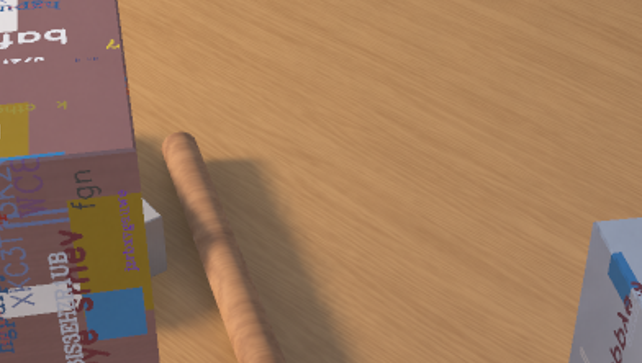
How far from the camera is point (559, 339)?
671mm

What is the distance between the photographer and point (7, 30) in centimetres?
34.9

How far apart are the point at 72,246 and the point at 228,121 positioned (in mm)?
557

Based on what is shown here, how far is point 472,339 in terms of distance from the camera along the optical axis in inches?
26.43

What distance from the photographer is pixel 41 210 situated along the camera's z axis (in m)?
0.302

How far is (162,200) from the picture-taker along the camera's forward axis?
0.783 m

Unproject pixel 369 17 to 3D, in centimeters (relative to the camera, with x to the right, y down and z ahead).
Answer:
(4.2, -14.2, 100.2)

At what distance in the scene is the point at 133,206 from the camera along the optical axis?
307 millimetres

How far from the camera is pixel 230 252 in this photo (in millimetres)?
696

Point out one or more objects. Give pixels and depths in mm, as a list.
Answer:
- box (38, 239): 307 mm

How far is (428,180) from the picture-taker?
0.802m

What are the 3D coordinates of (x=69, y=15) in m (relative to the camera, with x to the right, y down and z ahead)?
(-0.076, -0.051, 0.357)
